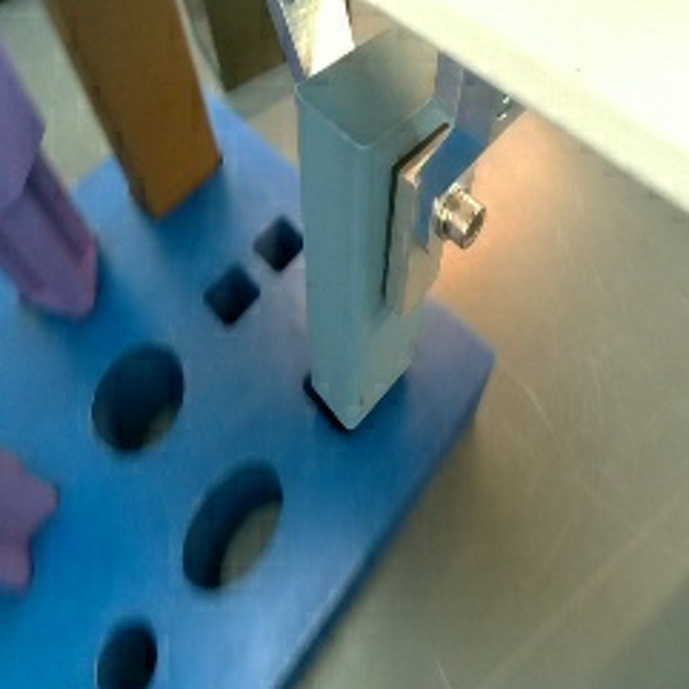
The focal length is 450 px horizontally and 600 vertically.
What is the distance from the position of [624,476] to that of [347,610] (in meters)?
0.152

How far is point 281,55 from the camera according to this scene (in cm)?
37.3

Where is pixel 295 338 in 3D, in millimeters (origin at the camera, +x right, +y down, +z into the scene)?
(-23, -2, 214)

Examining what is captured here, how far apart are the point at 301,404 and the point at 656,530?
18.1 cm

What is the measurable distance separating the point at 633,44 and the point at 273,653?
16.8cm

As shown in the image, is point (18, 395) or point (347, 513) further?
point (18, 395)

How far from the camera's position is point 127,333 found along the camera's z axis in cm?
22.0

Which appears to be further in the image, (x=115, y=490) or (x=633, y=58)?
(x=115, y=490)

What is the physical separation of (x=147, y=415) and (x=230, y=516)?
70 millimetres

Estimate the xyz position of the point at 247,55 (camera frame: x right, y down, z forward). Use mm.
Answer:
(-78, -175, 357)

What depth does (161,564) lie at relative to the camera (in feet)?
0.580

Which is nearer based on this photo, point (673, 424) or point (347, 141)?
point (347, 141)

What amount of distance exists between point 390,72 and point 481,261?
183 mm

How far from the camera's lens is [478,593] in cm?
21.3

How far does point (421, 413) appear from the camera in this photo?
196mm

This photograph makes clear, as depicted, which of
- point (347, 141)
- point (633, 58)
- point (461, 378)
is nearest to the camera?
point (633, 58)

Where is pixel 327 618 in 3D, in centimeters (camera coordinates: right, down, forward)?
(-0.7, 8.0, 17.3)

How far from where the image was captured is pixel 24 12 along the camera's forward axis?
42.3 cm

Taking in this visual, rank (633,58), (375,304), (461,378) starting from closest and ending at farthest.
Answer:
(633,58)
(375,304)
(461,378)

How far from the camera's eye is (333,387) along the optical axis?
0.193m

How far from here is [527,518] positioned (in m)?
0.225

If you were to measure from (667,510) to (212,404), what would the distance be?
22.7cm

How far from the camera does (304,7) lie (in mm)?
124
